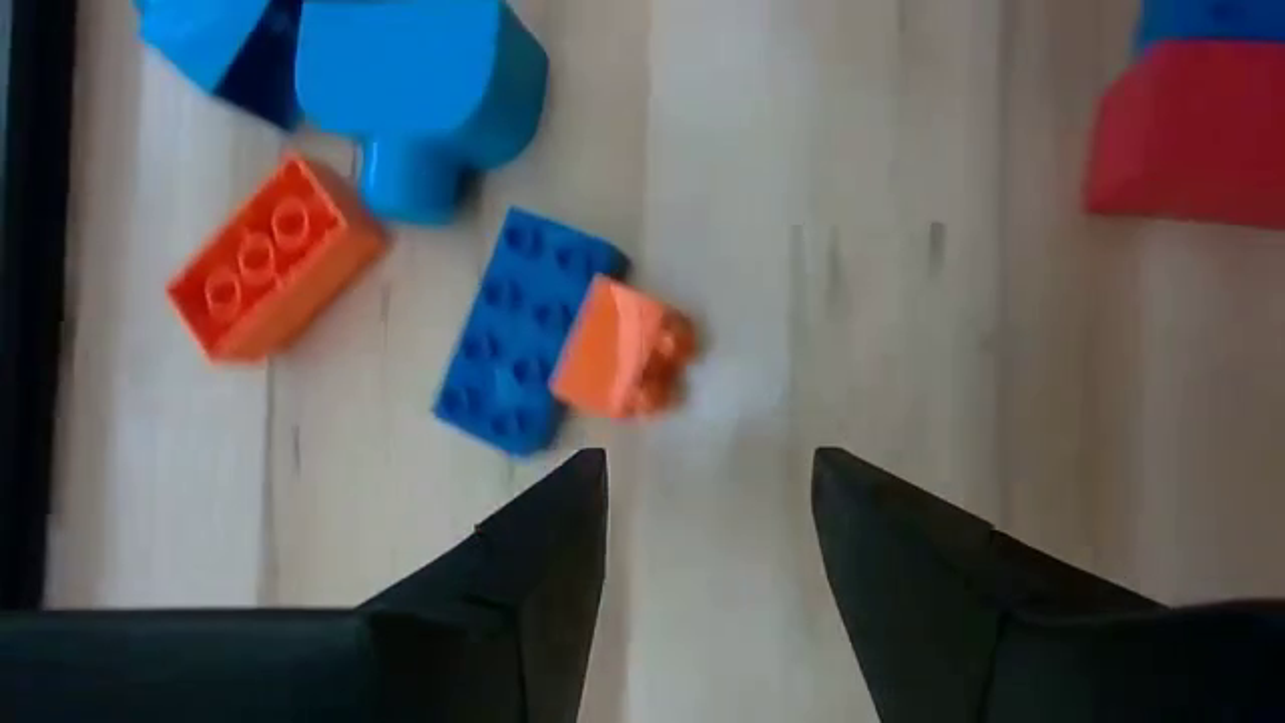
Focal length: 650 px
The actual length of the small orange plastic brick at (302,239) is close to 7 cm.
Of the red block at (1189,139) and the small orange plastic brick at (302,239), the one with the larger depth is the small orange plastic brick.
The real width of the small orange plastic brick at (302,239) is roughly 4 cm.
